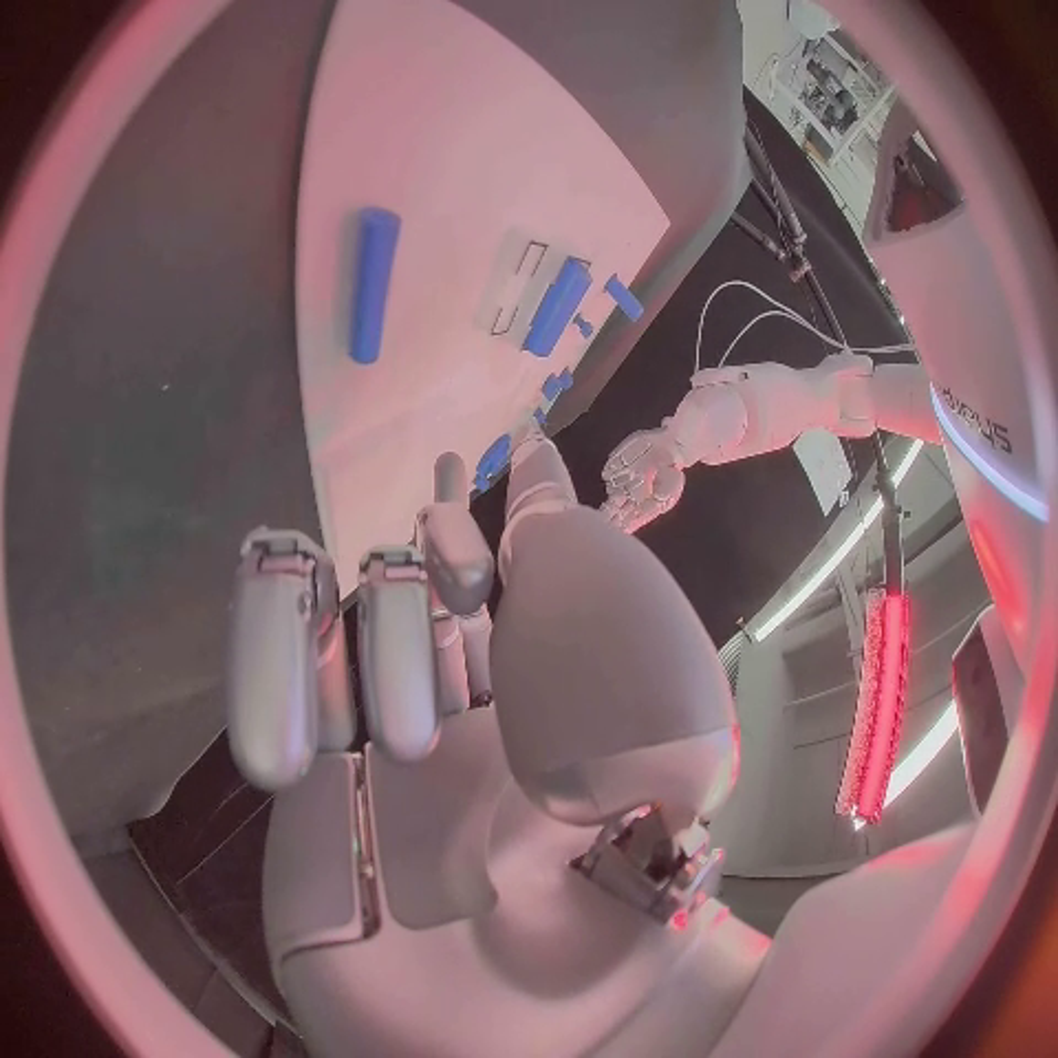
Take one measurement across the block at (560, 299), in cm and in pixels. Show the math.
Physical size ≈ 6.2 cm
Edges: (532, 351), (583, 261)
Apparent size = sqrt((583 - 532)^2 + (351 - 261)^2) = 103 px
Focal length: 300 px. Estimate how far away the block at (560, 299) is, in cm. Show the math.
Distance = focal length * physical size / apparent size = 300 * 6.2 / 103 = 18.1 cm
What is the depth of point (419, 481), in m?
0.270
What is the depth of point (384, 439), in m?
0.180
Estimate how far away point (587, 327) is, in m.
0.252
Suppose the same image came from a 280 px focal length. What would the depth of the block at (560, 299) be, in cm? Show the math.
Distance = focal length * physical size / apparent size = 280 * 6.2 / 103 = 16.9 cm
